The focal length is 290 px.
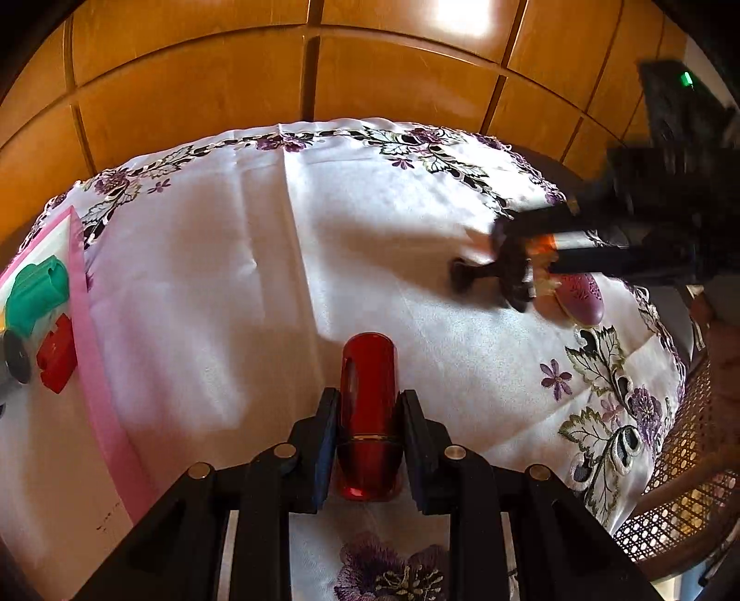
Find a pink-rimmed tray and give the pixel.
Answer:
(88, 333)

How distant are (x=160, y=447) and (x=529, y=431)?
18.5 centimetres

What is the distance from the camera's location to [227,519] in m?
0.061

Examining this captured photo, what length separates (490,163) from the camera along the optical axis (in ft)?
1.104

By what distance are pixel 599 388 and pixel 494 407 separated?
0.100 metres

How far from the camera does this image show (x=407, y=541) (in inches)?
3.56

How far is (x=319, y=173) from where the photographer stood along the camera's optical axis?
24.0 centimetres

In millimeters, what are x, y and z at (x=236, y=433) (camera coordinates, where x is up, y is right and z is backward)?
(-48, -57, -108)

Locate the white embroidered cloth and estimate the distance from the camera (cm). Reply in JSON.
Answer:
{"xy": [208, 278], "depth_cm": 15.2}

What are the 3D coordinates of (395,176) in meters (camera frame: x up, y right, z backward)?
(0.148, 0.028, -0.259)

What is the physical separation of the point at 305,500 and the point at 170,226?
21.5 cm

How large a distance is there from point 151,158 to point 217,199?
0.672ft

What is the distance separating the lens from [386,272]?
0.586 ft

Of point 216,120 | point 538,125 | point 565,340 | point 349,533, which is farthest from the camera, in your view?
point 538,125

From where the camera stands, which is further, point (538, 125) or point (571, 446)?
point (538, 125)

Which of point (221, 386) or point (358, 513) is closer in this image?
point (358, 513)

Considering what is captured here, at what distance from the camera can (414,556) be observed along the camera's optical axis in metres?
0.086

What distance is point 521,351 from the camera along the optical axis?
159mm

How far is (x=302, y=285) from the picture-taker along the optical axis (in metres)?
0.161

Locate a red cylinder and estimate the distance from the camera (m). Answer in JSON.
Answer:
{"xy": [369, 407], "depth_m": 0.103}
